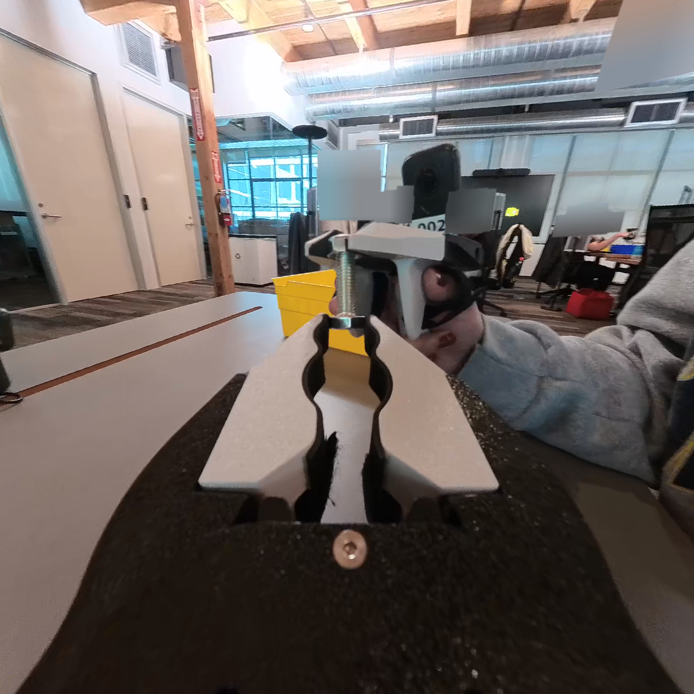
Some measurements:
How much farther away does point (322, 19) sit than point (193, 379)? In m, please. Roughly is fine. Answer in JSON.
=> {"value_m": 2.8}
How much farther away does point (121, 81) sit than point (437, 270)? In m, please. Roughly is fine. Answer in JSON.
=> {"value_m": 3.3}
How much farther away does point (159, 260) sit than point (117, 688)? In m, please. Roughly is fine. Answer in JSON.
=> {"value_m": 4.2}
Give an estimate of the distance between point (79, 298) and point (159, 260). In m, please. Roughly is fine. Answer in JSON.
=> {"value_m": 1.2}
What is the distance between the camera and point (79, 298)? In m, please. Roughly is fine. Answer in JSON.
=> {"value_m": 3.4}
